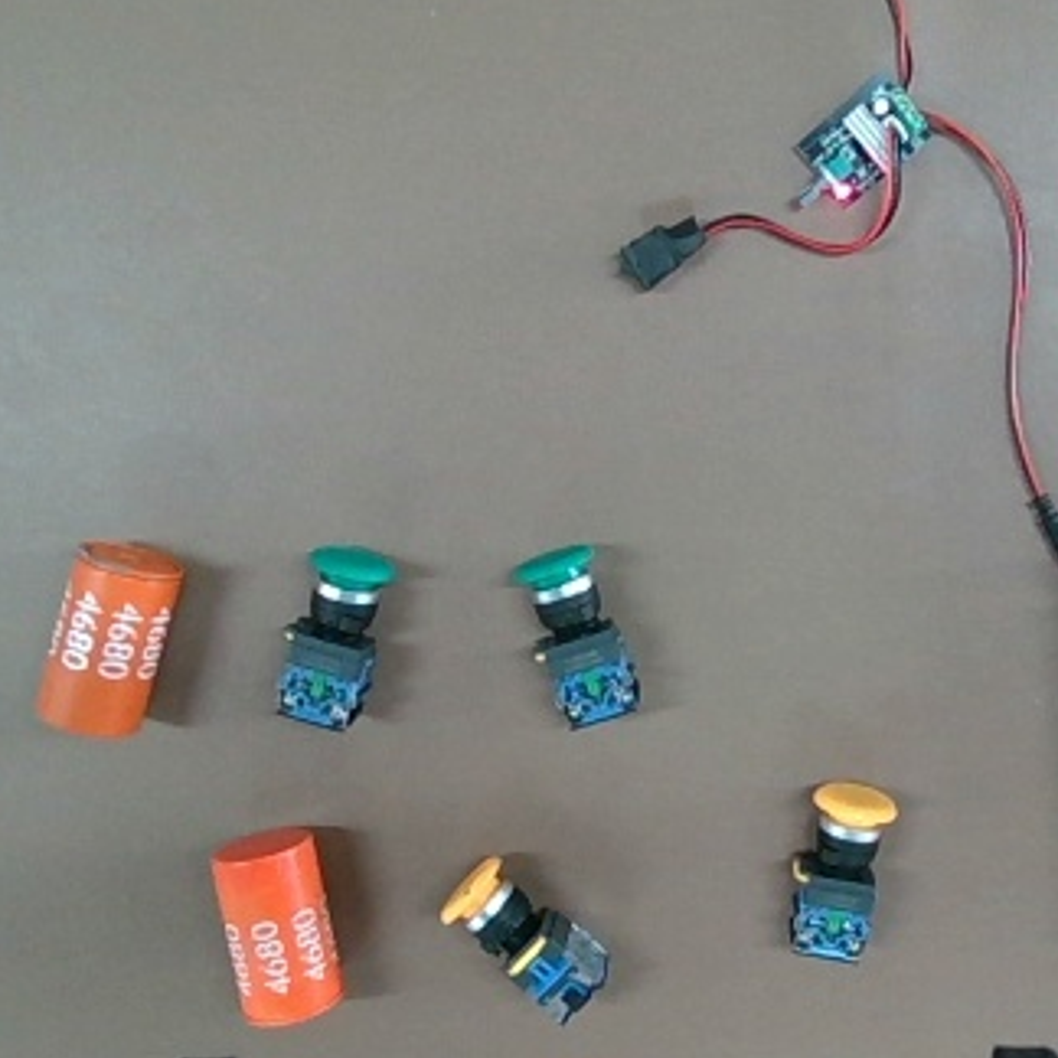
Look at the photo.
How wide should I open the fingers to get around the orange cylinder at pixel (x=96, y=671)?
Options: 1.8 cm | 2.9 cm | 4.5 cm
4.5 cm
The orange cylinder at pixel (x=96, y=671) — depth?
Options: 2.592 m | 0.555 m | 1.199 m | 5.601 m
0.555 m
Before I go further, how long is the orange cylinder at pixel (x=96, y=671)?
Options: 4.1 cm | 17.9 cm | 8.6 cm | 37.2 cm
8.6 cm
